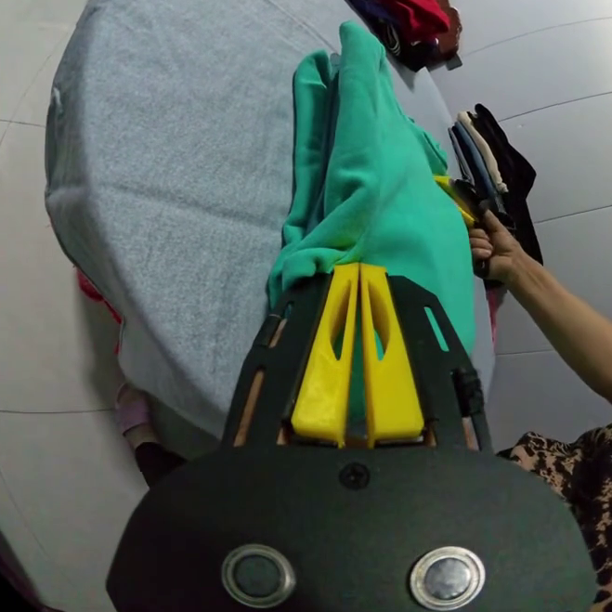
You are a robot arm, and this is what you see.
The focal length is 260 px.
(1) Can you tell me which is farther away, the spot at x=402, y=406 or the spot at x=300, y=55?
Solution: the spot at x=300, y=55
(2) camera to the spot at x=205, y=107 distance pls
A rough figure will do.
Solution: 5 inches
(3) Of the two, the spot at x=217, y=161 and the spot at x=156, y=201, which is closest to the camera?
Solution: the spot at x=156, y=201
